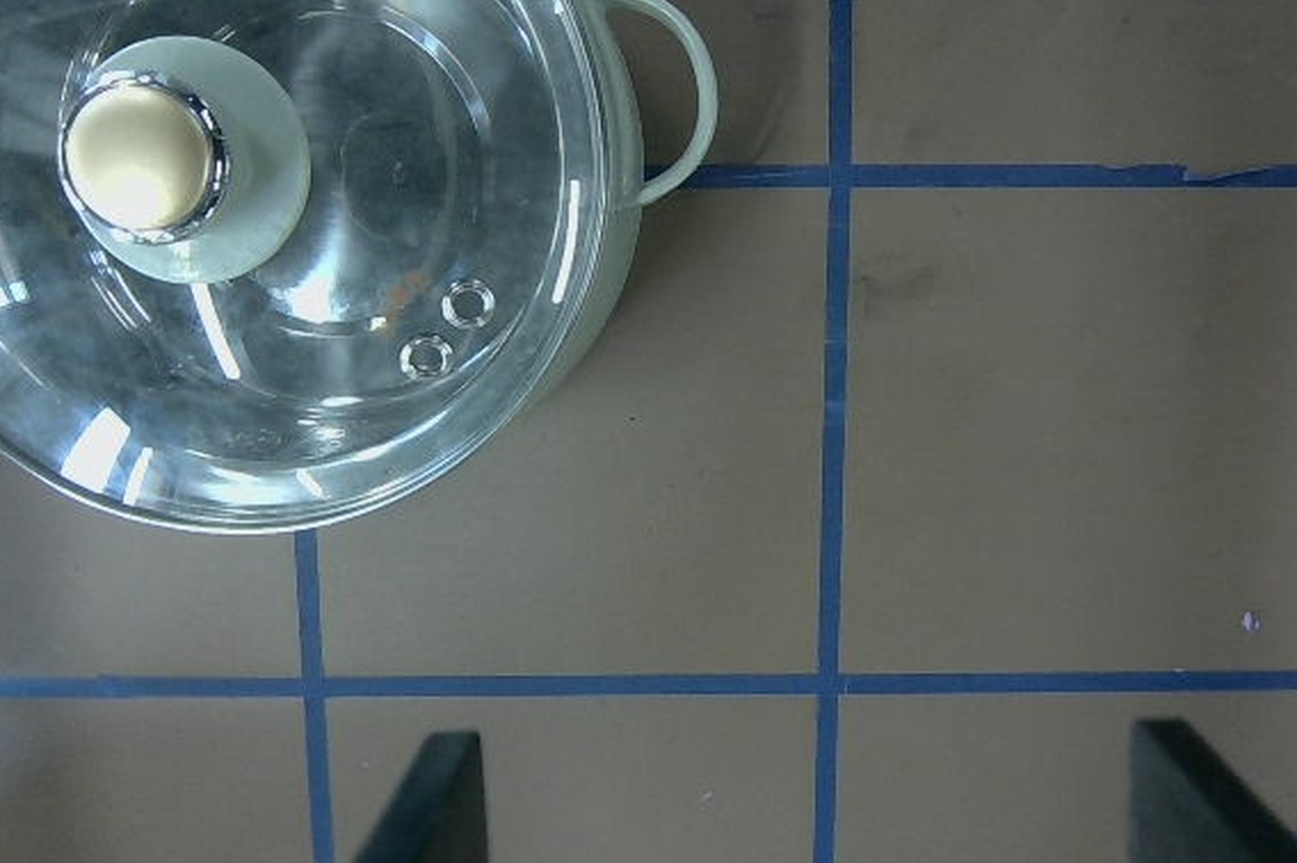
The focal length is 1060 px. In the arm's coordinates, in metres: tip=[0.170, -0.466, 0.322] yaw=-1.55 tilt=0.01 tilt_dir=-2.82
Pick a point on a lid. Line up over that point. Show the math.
Lid: pixel (329, 311)
Going straight down, the gripper lands at: (748, 415)
Error right in the image ≈ -0.147 m
Error up in the image ≈ 0.056 m
Image right, in the arm's axes = (cos(yaw), sin(yaw)) = (cos(-1.55), sin(-1.55)) = (0.021, -1.000)
Image up, in the arm's axes = (-sin(yaw), cos(yaw)) = (1.000, 0.021)
Move = error right · image right + error up · image up = -0.147 · (0.021, -1.000) + 0.056 · (1.000, 0.021) = (0.053, 0.148) m
New position = tip + move = (0.170, -0.466) + (0.053, 0.148) = (0.223, -0.318) m
Length of the move = √(0.053² + 0.148²) = 0.157 m
Lined up to begin with (within 0.02 m)? 0.157 ≥ 0.02, so no
